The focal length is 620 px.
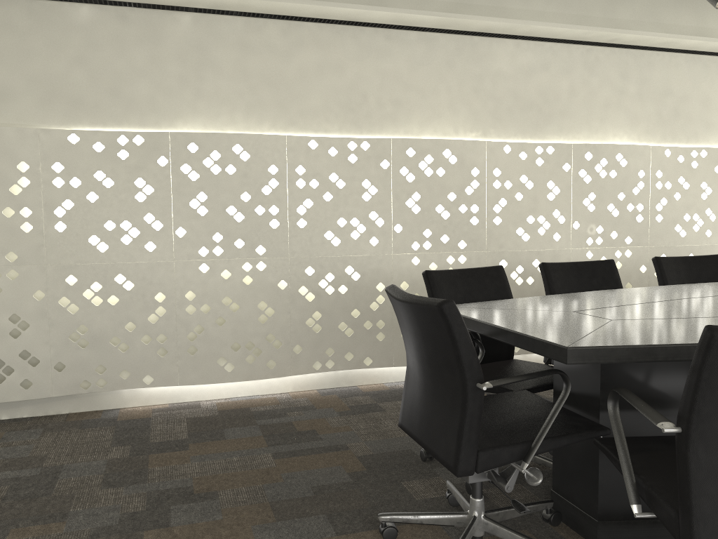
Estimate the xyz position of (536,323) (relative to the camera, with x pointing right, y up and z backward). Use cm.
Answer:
(50, -15, -175)

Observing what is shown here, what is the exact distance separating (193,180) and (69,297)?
0.84 metres

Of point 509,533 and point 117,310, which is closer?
point 509,533

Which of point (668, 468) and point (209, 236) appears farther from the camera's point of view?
point (209, 236)

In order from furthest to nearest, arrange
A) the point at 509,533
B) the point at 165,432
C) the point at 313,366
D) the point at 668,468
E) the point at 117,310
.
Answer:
the point at 313,366, the point at 117,310, the point at 165,432, the point at 509,533, the point at 668,468

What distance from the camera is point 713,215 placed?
4.28 meters

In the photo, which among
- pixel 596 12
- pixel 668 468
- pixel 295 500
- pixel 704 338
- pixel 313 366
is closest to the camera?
pixel 704 338

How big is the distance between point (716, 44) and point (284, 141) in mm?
2804

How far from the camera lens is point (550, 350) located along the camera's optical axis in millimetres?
1476

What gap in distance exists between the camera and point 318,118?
135 inches

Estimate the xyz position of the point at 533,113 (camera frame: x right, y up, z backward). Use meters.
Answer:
(1.07, 0.96, -3.82)

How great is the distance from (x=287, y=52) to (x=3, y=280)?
1829 mm

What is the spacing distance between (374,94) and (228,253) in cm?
121

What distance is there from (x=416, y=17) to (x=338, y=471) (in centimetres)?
234

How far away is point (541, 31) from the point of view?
3573mm

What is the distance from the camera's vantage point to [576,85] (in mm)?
3891

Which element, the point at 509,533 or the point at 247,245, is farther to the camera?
the point at 247,245

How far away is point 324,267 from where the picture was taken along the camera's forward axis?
3.41 m

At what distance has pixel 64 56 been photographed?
3026 mm

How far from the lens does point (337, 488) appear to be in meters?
2.21

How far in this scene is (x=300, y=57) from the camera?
3.37 meters

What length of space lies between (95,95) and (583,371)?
2602 millimetres

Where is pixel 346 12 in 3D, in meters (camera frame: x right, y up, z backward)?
(-0.06, 1.32, -3.21)
